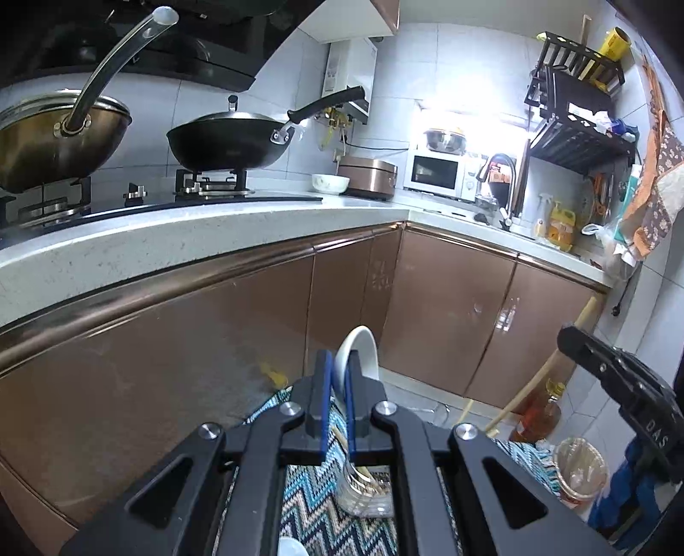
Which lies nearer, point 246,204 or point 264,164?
point 246,204

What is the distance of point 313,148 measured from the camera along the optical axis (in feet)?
4.022

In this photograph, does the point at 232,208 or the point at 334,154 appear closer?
the point at 232,208

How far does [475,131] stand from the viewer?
1.169 m

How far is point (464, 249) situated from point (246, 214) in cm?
82.4

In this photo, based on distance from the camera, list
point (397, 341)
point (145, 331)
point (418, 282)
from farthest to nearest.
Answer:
point (397, 341) > point (418, 282) > point (145, 331)

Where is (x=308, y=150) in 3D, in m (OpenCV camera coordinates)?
(-0.154, -0.704, 1.205)

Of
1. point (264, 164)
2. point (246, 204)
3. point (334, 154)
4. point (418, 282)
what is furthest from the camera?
point (334, 154)

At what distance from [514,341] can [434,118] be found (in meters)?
1.295

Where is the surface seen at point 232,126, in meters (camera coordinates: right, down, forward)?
(-0.212, -0.322, 0.421)

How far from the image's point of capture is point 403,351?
1.119 m

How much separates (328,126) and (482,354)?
1367 millimetres

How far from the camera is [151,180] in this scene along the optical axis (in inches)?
23.38

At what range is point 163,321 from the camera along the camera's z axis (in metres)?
0.227

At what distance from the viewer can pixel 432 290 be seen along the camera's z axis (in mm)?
982

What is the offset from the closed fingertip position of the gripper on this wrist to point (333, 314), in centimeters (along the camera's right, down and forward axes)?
(-1.1, 2.6, 48.3)

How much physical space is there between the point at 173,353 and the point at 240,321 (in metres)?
0.109

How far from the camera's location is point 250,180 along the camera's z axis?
95.8 centimetres

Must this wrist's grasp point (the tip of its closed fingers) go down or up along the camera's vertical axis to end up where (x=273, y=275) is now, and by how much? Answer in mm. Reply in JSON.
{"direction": "up", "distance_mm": 54}

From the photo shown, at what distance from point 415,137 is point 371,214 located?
3.495 feet

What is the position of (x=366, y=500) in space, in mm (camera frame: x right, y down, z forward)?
(33, 253, 236)

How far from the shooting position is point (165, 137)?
57.5 centimetres

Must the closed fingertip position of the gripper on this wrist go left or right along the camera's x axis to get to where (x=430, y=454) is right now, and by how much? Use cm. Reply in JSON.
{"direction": "right", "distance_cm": 2.6}

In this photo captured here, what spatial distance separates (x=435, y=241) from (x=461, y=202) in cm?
57.5

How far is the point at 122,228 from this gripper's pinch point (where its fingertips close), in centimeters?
20.6

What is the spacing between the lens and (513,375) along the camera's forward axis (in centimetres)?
88.4

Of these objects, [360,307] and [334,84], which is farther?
[334,84]
